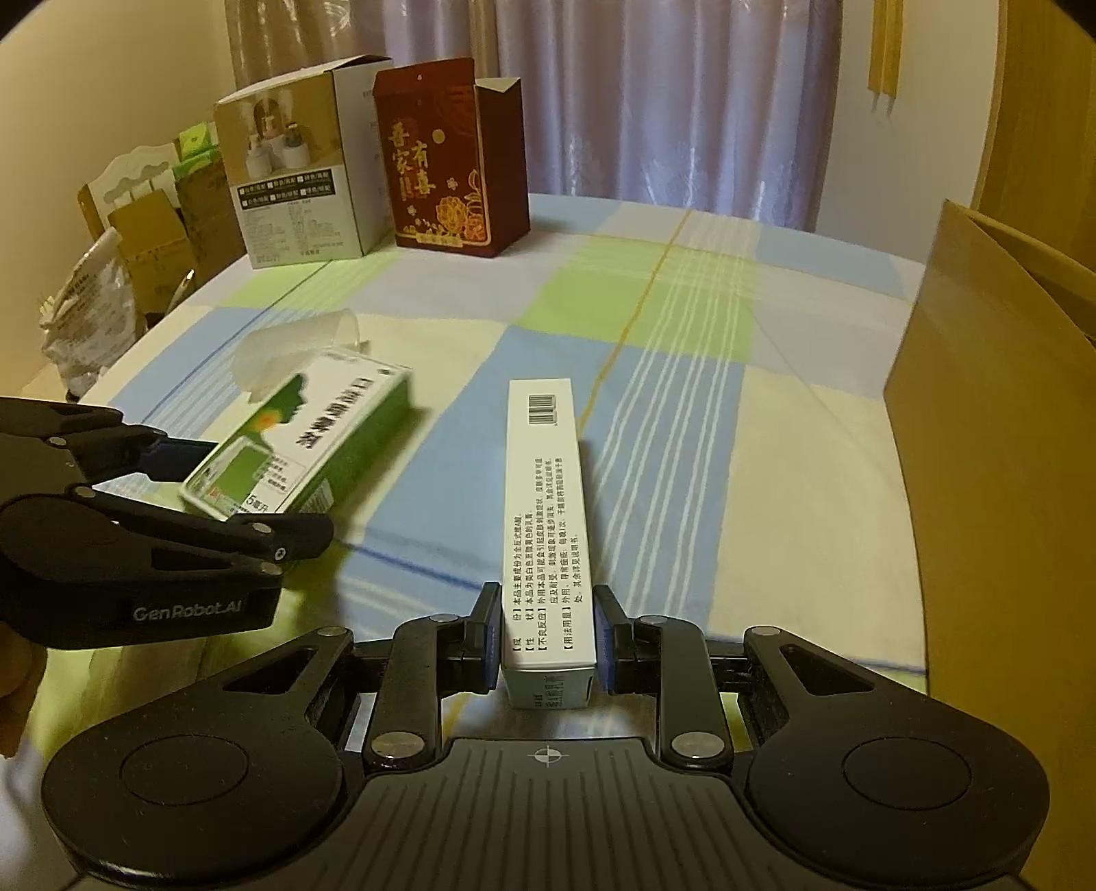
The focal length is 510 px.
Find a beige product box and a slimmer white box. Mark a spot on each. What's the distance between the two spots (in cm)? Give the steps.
Beige product box: pixel (299, 137), depth ≈ 31.9 cm
Slimmer white box: pixel (549, 657), depth ≈ 11.8 cm
Gap across the image ≈ 38.3 cm
Depth gap = 31.9 - 11.8 = 20.1 cm
Straight-line distance = √(gap across the image² + depth gap²) = √(38.3² + 20.1²) = 43.3 cm
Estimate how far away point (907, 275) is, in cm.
38.7
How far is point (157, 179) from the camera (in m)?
0.698
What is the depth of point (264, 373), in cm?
26.9
